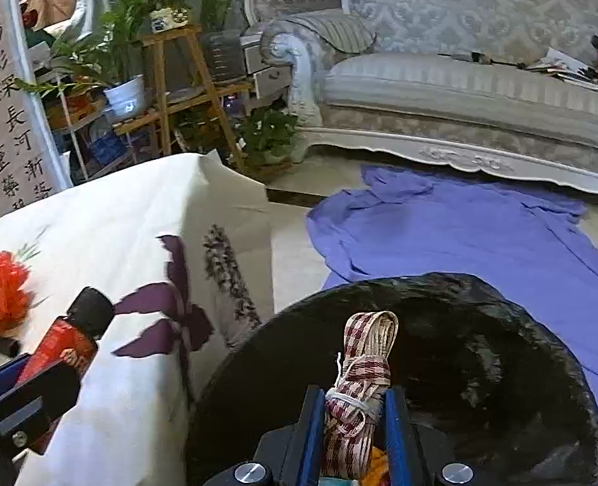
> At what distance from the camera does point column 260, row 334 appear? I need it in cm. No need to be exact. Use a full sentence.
From the lens, point column 260, row 334 is about 29 cm away.
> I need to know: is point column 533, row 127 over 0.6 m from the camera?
Yes
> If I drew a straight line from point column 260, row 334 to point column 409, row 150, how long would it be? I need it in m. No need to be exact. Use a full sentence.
As the crow flies, point column 260, row 334 to point column 409, row 150 is 1.47 m.
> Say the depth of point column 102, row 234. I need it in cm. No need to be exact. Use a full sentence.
In this image, the depth of point column 102, row 234 is roughly 32 cm.
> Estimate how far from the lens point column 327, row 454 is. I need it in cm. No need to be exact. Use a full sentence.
The range from the camera to point column 327, row 454 is 10 cm.
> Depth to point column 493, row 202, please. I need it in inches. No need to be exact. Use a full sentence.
From where the picture was taken, point column 493, row 202 is about 54 in away.
